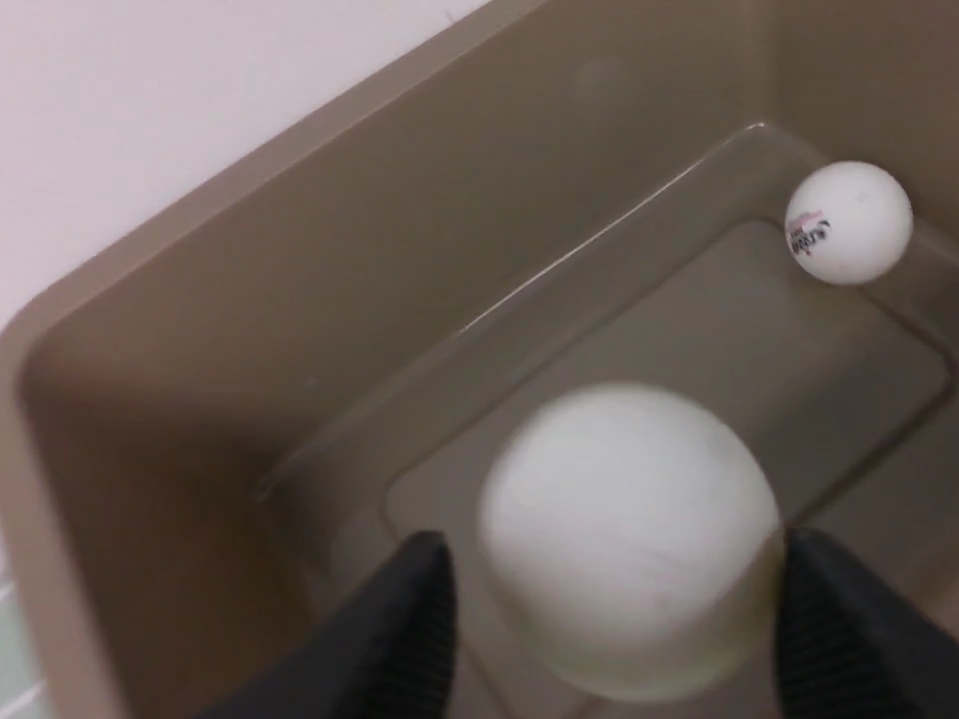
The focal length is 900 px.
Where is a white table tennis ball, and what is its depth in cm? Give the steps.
Position in the image: (628, 507)
Edge pixels: (502, 604), (765, 481)
Span in pixels = sqrt((765 - 502)**2 + (604 - 481)**2) = 290 px
Actual span ~ 3.8 cm
Distance from the camera = focal length * actual span / span in pixels = 900 * 3.8 / 290 = 11.8 cm
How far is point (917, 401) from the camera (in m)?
0.305
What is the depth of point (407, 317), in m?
0.337
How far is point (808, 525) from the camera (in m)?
0.287
